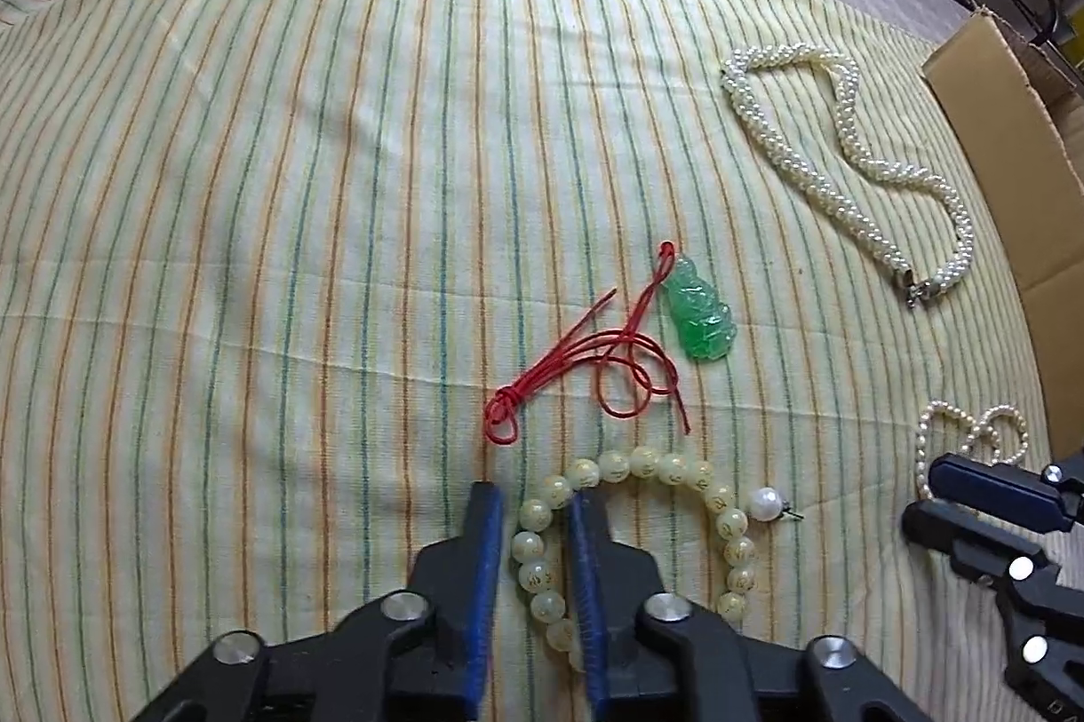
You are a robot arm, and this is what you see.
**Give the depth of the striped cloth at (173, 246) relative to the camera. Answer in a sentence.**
From the lens, the striped cloth at (173, 246) is about 116 millimeters away.

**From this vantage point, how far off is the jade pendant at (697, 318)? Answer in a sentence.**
The distance from the camera to the jade pendant at (697, 318) comes out to 143 millimeters.

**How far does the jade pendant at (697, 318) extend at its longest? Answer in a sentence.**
At its longest, the jade pendant at (697, 318) measures roughly 29 millimeters.

